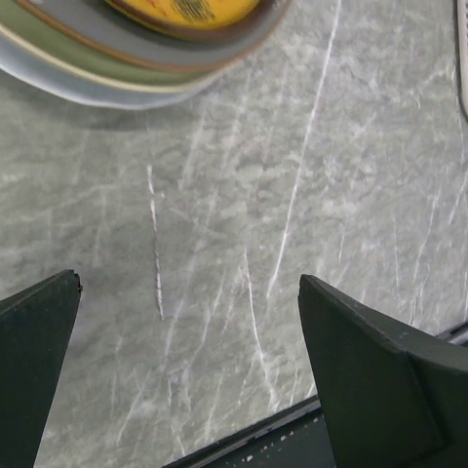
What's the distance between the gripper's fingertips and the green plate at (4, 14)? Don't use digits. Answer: Twelve centimetres
